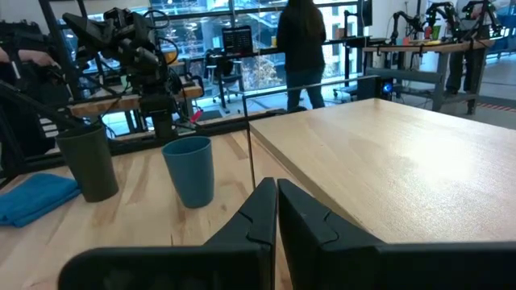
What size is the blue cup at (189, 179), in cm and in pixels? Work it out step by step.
True size ≈ 11.7 cm
Endpoints: (185, 138), (192, 207)
Size in pixels = √((192 − 185)² + (207 − 138)²) = 69 px
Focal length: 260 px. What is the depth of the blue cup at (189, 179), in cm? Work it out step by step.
Distance = focal length × true size / size in pixels = 260 × 11.7 / 69 = 44.1 cm
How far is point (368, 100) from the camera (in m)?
0.37
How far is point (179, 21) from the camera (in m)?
4.45
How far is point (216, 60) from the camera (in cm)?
468.6
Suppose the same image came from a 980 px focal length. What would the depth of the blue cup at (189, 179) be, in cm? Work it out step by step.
Distance = focal length × true size / size in pixels = 980 × 11.7 / 69 = 166.2 cm
